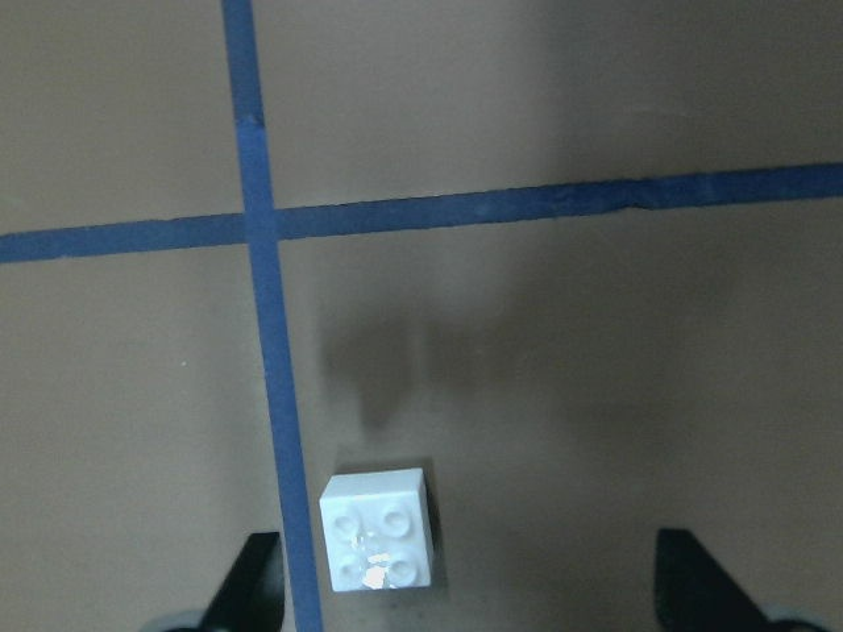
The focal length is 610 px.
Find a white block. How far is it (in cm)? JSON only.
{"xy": [376, 523], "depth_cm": 19.2}
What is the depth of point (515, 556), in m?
0.210
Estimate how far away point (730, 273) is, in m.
0.190
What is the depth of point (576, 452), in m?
0.202
